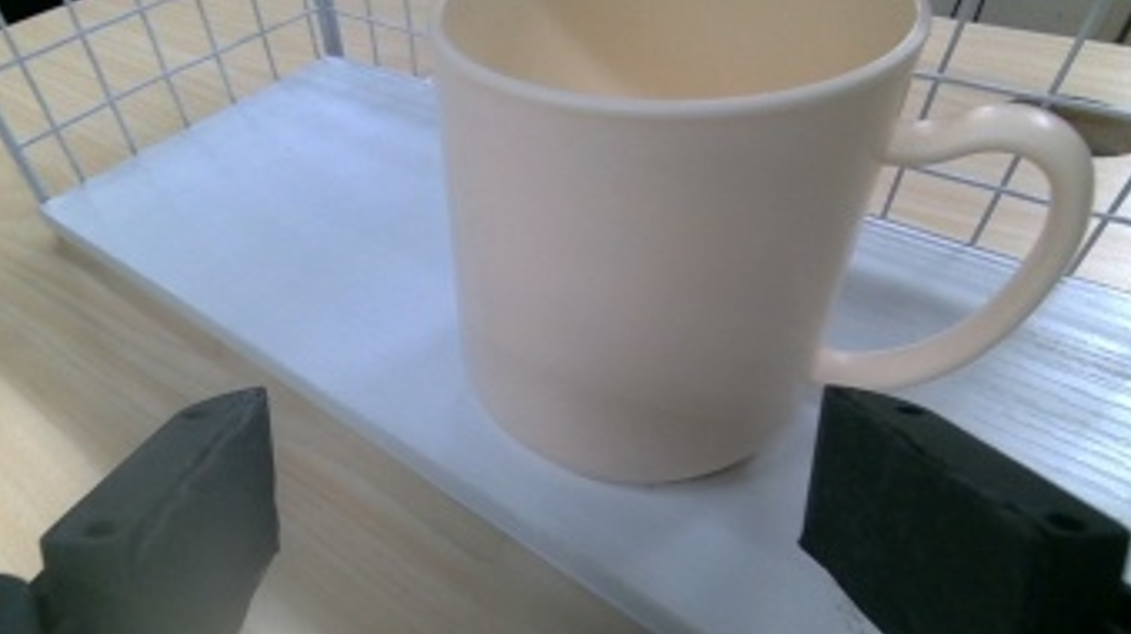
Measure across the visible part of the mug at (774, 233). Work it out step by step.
Physical span ≈ 10.6 cm
Opposite edges: (455, 233), (1082, 233)
Apparent span = 1082 - 455 = 627 px
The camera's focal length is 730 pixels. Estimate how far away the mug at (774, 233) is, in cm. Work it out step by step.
Distance = focal length · physical span / apparent span = 730 · 10.6 / 627 = 12.3 cm
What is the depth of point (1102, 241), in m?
0.226
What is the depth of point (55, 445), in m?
0.213
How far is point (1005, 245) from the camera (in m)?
0.229
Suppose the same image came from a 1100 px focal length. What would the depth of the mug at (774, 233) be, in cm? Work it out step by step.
Distance = focal length · physical span / apparent span = 1100 · 10.6 / 627 = 18.6 cm
